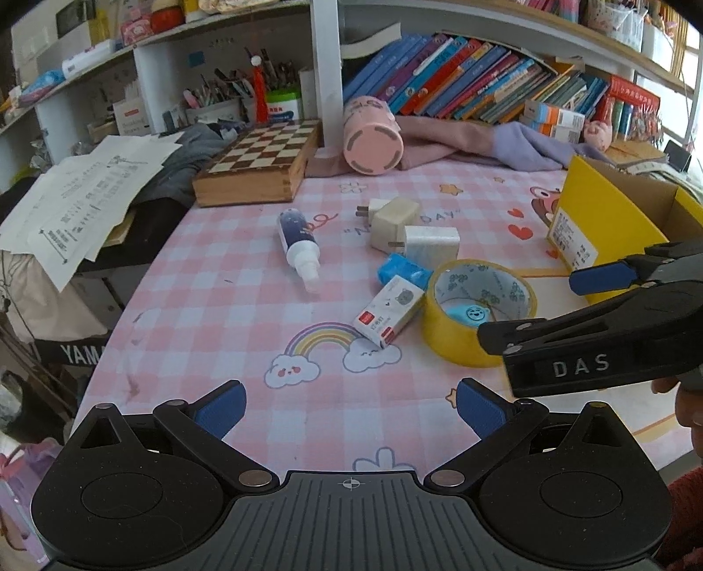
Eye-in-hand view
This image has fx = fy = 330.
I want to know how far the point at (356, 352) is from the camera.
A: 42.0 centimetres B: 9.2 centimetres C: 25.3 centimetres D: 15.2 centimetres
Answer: C
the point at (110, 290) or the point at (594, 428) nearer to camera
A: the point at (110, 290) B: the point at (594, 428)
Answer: B
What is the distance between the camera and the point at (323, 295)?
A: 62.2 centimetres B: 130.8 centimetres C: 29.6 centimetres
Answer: C
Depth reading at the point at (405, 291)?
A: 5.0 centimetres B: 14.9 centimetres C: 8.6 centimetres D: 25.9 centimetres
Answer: D
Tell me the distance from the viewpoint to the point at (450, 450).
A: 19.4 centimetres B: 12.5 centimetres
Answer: A
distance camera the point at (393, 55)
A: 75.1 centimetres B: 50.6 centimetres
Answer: B
